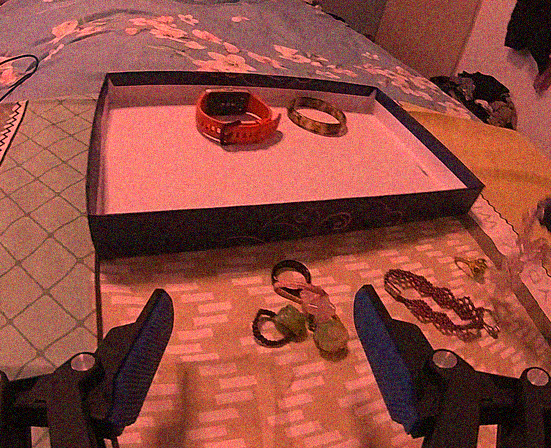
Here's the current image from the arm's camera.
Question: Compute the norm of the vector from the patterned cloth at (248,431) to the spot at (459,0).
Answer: 2391 millimeters

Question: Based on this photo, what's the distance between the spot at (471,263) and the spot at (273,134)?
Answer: 195 millimeters

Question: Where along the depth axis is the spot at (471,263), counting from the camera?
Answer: 229 millimeters

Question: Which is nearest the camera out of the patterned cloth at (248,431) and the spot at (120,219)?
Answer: the patterned cloth at (248,431)

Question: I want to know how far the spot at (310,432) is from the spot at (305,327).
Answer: 54 millimeters

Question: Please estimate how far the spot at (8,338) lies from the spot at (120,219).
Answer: 83 millimeters

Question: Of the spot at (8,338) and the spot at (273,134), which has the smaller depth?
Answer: the spot at (8,338)

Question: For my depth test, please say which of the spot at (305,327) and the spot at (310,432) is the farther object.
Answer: the spot at (305,327)

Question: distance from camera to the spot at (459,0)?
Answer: 1587 millimeters

